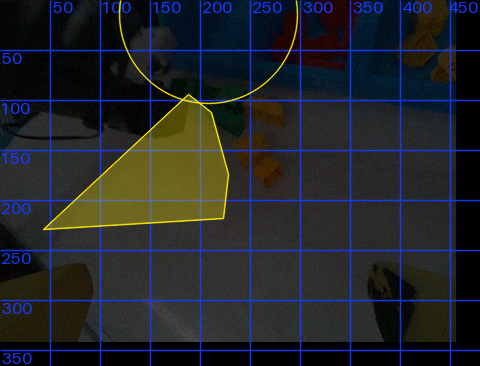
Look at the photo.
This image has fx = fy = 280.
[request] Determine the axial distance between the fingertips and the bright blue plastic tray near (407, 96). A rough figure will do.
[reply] approx. 262 millimeters
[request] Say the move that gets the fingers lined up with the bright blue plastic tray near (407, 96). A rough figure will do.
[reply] right by 210 millimeters; up by 9 millimeters
